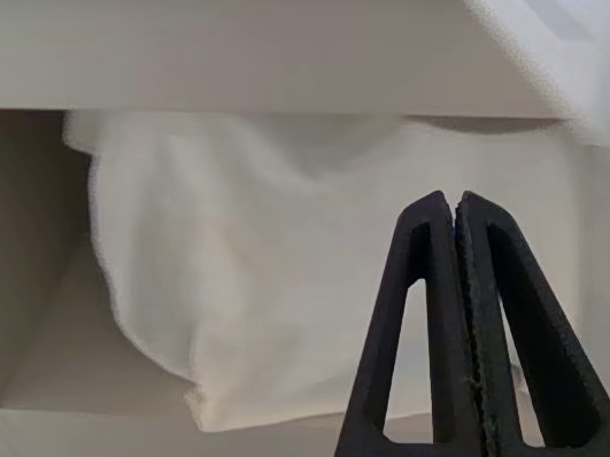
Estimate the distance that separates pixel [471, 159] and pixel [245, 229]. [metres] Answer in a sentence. The distance from pixel [471, 159] to pixel [245, 229] is 0.224 m.
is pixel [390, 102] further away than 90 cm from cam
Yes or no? no
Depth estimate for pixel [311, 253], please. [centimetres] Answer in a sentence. Measured from the camera, pixel [311, 253] is 70.0 cm away.
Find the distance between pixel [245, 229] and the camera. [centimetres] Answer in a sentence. Pixel [245, 229] lies at roughly 70.1 cm from the camera.
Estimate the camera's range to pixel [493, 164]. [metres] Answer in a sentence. Along the camera's viewing axis, pixel [493, 164] is 0.600 m out.
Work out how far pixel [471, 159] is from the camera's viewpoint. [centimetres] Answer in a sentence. From where the picture was taken, pixel [471, 159] is about 60.1 cm away.
